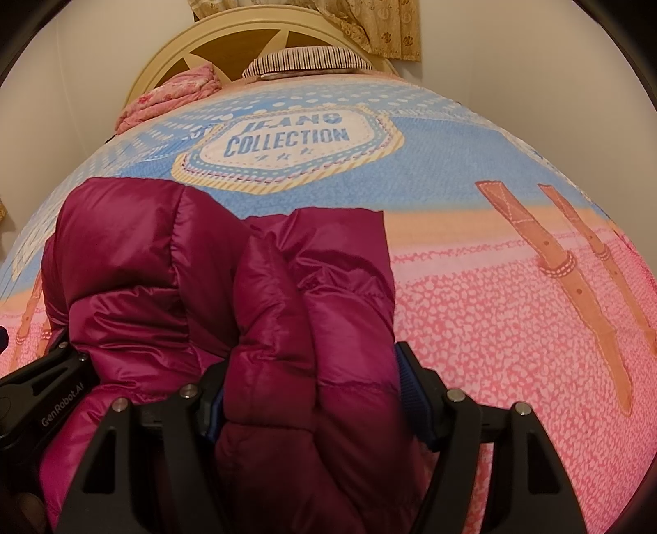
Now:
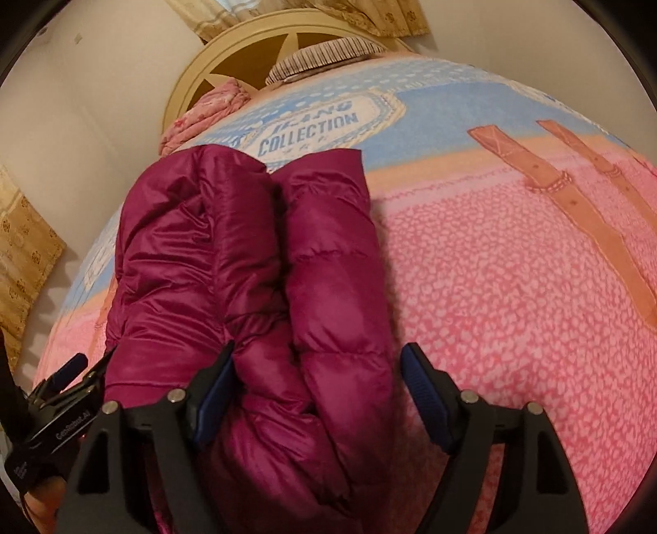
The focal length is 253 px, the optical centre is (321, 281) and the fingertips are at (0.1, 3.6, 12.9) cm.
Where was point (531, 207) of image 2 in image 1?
[546, 295]
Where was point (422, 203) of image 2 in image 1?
[441, 274]
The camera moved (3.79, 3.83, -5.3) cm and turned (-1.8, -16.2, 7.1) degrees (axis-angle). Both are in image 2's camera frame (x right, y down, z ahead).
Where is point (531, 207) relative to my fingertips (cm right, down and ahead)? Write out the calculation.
Same point in image 1: (546, 295)
Lens distortion: too large to triangulate
Depth ≈ 13.2 cm
Right of the camera ≈ 15.4 cm
Down from the camera ≈ -5.5 cm
Offset = (right, down, depth) - fingertips = (15.4, -5.5, 13.2) - (0.1, 3.6, 12.9) = (15.3, -9.1, 0.3) cm
If I closed now, would that point be between the fingertips? no
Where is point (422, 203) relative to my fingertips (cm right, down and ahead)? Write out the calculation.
Same point in image 1: (441, 274)
Lens distortion: small
Corrected for the turn = (441, 274) rotated by (1.8, 16.2, -7.1) degrees = (543, 241)
Disparity in x = 543 - 422 = 121 px
Pixels from centre = 543 - 321 = 222 px
Depth = (focal length × move right - pixels from centre × move ahead) / disparity = (253 × 3.79 - 222 × (-5.3)) / 121 = (958.87 - (-1176.6)) / 121 = 2135.47 / 121 = 17.6 cm
Right of the camera ≈ 7.8 cm
Down from the camera ≈ -6.0 cm
Offset = (right, down, depth) - fingertips = (7.8, -6.0, 17.6) - (0.1, 3.6, 12.9) = (7.7, -9.6, 4.7) cm
If I closed now, would that point be between the fingertips? no
